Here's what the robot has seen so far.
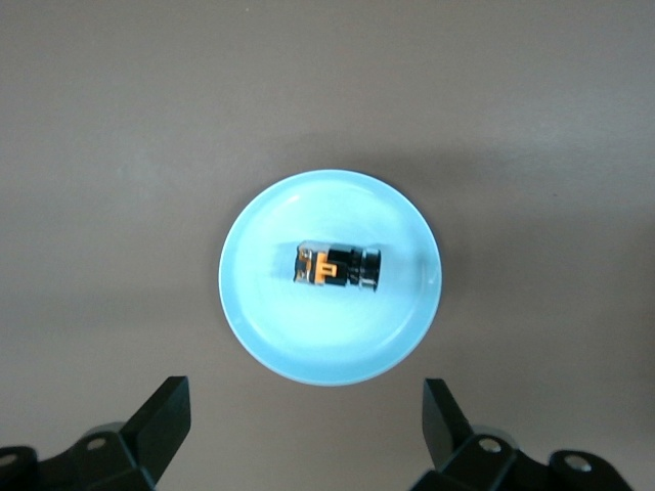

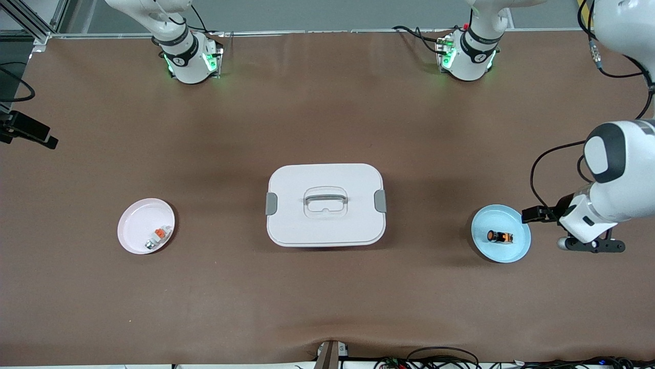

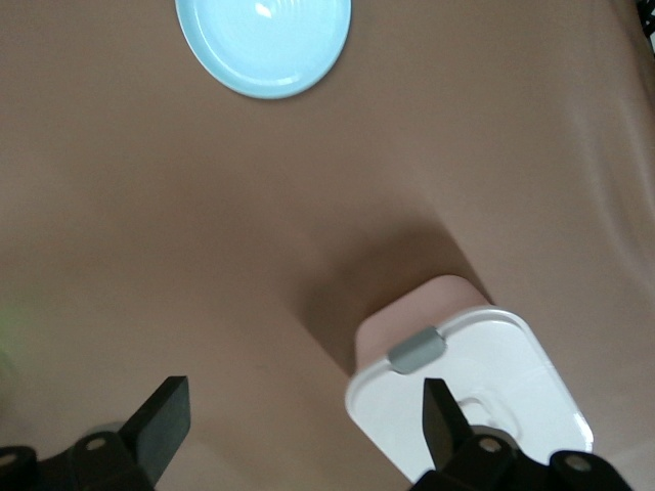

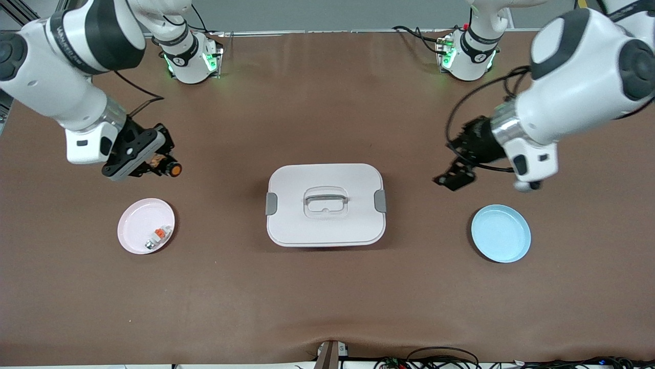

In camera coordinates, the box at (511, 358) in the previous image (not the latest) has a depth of 18.1 in.
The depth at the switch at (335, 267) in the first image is 12.0 in.
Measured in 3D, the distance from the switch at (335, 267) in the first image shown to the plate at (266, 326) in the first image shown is 3.6 in.
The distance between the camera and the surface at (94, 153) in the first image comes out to 12.8 in.
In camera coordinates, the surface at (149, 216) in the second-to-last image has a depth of 20.8 in.
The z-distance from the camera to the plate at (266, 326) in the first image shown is 13.8 in.
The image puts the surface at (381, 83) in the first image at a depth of 12.5 in.
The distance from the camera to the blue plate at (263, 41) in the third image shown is 17.5 in.
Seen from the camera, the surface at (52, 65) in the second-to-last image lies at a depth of 17.7 in.
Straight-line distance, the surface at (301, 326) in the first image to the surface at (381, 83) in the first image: 8.5 in.
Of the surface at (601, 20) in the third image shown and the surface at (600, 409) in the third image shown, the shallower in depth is the surface at (601, 20) in the third image shown.
